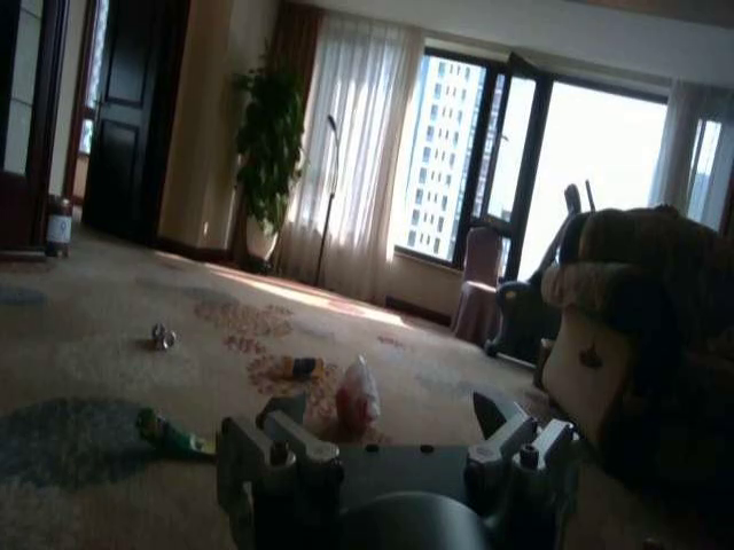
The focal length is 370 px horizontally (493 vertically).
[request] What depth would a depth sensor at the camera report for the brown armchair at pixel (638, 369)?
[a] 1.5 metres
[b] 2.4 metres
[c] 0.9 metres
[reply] a
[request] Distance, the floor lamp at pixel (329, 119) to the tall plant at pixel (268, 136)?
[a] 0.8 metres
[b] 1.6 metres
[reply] a
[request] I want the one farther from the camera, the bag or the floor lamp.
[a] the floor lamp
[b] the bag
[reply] a
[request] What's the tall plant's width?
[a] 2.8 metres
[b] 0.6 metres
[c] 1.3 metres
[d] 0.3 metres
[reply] b
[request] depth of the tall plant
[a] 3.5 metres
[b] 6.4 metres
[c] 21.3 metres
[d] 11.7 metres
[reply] a
